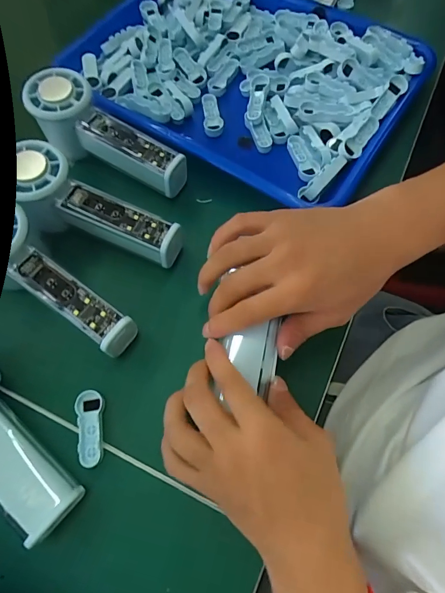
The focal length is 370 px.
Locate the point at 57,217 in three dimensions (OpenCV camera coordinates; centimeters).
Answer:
(-13.7, -6.6, 31.0)

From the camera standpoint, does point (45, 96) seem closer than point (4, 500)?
No

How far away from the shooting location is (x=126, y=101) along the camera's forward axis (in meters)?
0.36

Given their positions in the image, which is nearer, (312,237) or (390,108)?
(312,237)

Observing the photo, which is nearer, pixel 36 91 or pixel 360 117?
pixel 36 91

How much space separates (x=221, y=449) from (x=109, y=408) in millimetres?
102

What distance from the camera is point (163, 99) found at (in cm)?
37.4

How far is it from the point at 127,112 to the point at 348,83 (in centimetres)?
21.5

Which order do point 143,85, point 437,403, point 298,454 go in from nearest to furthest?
1. point 298,454
2. point 437,403
3. point 143,85

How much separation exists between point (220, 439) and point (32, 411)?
5.87 inches

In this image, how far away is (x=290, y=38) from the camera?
0.40 metres

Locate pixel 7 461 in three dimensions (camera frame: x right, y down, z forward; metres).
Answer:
(-0.137, 0.105, 0.237)

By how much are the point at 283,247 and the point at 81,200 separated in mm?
168

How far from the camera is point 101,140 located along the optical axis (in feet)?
1.07

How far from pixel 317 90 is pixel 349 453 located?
0.33m

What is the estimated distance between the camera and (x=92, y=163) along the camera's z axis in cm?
35.7

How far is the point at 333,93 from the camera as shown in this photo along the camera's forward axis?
36.1cm

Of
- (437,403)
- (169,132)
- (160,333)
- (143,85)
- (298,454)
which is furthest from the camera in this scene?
(143,85)

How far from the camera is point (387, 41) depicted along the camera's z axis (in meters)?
0.38

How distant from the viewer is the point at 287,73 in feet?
1.25

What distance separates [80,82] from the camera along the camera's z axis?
323mm

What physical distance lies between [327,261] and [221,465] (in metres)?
0.14

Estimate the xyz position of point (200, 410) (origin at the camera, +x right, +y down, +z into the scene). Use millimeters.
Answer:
(-14, 70, 227)
